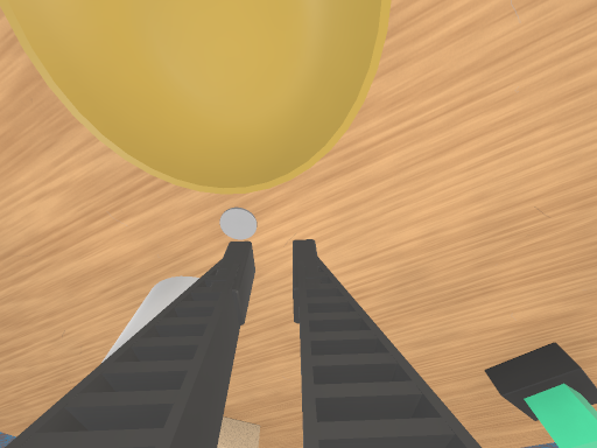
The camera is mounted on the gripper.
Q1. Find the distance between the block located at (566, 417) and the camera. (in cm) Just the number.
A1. 19.6

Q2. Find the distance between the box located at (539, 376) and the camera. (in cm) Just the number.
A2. 20.7

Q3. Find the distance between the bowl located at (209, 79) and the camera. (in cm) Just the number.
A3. 9.7

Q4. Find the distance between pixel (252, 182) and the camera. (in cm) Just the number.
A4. 10.2

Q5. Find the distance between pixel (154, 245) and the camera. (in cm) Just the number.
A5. 14.7

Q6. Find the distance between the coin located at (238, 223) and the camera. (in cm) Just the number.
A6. 13.7

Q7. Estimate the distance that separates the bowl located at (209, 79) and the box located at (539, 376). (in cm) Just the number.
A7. 33.9

